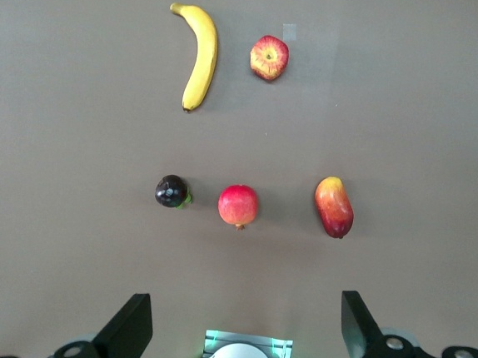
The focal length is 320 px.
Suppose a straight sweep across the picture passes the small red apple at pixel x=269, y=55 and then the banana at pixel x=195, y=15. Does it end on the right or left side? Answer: Left
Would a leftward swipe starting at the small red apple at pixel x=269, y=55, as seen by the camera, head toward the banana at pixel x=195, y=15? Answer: Yes
